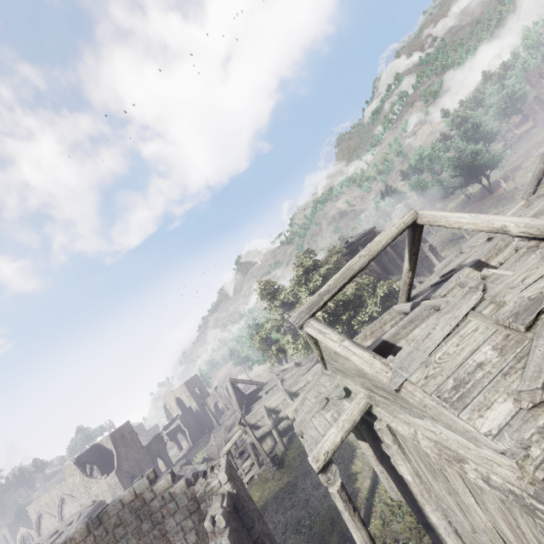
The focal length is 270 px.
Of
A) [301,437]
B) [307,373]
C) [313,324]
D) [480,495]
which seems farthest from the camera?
[307,373]

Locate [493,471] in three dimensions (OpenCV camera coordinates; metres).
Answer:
(3.03, 2.73, 3.73)

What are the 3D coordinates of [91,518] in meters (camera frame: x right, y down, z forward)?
(-6.70, 9.12, 10.09)

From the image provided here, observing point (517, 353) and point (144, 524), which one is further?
point (144, 524)

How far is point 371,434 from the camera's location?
29.8ft

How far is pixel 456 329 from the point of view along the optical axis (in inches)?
203

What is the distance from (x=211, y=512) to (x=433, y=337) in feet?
32.5

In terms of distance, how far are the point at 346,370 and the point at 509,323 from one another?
4.39 metres

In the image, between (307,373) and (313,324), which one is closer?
(313,324)

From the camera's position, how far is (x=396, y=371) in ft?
16.6

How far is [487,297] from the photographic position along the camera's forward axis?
5.28 meters

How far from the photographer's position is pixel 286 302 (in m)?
20.3

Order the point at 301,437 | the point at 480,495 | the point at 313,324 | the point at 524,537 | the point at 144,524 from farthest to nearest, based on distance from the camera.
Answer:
the point at 144,524
the point at 301,437
the point at 313,324
the point at 480,495
the point at 524,537

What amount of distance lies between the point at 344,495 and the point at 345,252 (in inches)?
884

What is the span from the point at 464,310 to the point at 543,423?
2.14 meters

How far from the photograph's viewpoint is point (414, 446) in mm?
6344

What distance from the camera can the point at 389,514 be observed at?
10852 mm

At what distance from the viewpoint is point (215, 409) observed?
187 ft

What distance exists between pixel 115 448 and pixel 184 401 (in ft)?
69.8

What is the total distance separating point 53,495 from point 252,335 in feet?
114

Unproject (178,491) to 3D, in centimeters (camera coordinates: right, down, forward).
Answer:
(-357, 842, 1042)

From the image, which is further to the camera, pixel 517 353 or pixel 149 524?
pixel 149 524

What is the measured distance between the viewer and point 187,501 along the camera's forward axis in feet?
34.1
